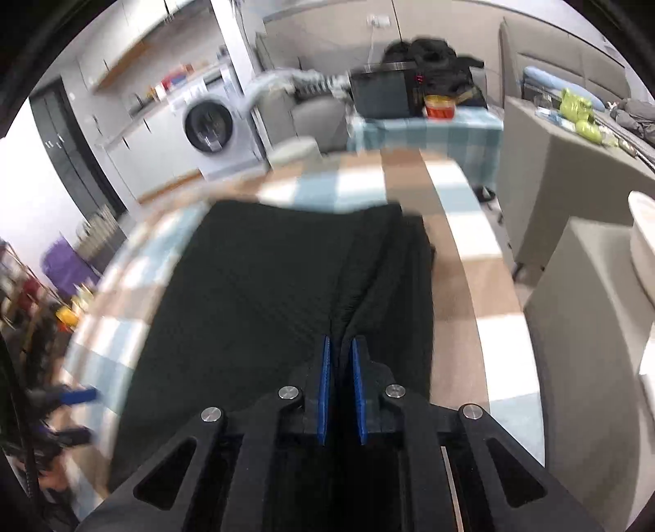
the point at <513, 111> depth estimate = 48.0 cm
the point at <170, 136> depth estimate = 172.9 cm
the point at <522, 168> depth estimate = 49.7 cm
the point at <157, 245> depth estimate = 37.2 cm
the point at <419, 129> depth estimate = 72.6 cm
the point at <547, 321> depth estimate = 19.7 cm
